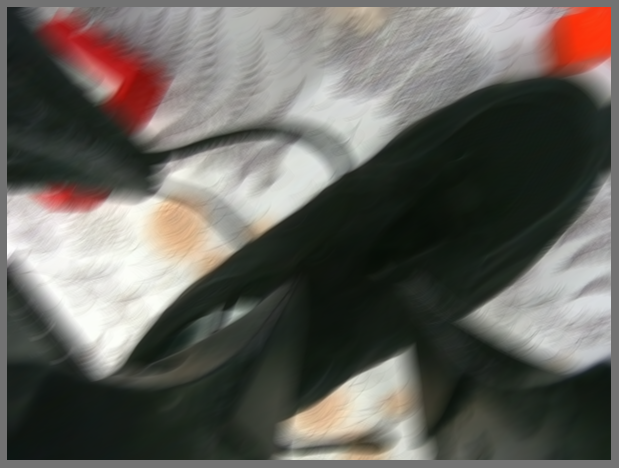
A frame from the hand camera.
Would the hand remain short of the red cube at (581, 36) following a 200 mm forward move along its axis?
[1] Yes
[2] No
2
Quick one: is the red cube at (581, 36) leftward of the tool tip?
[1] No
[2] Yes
1
